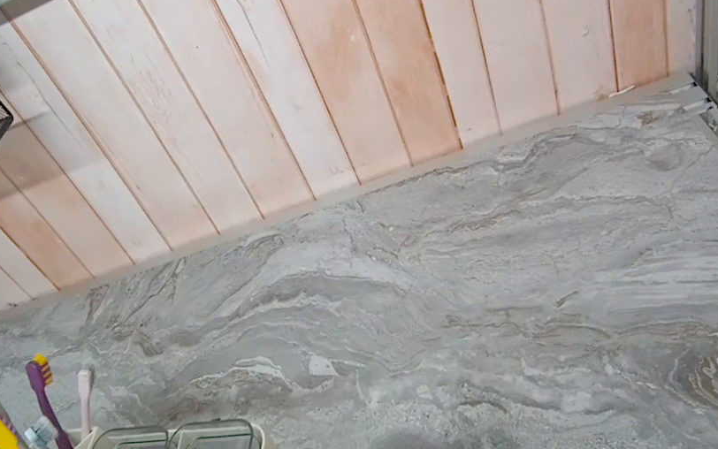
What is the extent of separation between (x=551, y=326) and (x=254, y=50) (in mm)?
405

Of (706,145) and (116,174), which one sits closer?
(706,145)

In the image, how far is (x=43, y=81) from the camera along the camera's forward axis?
0.669 meters

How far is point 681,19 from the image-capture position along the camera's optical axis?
0.642 metres

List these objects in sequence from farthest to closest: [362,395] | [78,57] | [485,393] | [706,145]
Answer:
[78,57], [706,145], [362,395], [485,393]

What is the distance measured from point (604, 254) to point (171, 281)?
52.2 centimetres

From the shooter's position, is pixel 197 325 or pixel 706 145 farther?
pixel 197 325

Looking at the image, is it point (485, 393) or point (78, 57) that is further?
point (78, 57)

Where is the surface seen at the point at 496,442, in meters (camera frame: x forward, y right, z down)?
(0.487, 0.107, 0.162)

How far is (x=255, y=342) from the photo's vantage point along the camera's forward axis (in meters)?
0.648

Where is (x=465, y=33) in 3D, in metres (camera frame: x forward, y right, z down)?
(0.642, 0.111, -0.193)

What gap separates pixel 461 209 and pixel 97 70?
43.9 cm

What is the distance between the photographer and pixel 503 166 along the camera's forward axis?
68.3cm

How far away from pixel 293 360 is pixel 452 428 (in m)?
0.183

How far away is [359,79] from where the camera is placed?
2.210 ft

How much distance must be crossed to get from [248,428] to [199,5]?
41.0cm

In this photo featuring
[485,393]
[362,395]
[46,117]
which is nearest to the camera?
[485,393]

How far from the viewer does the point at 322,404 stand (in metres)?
0.568

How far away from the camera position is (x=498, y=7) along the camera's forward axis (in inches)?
24.67

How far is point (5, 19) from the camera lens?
622mm

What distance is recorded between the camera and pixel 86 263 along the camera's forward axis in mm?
852

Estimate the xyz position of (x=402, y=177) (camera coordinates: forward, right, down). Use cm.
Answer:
(73.6, 5.0, -5.6)

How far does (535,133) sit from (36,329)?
2.340ft
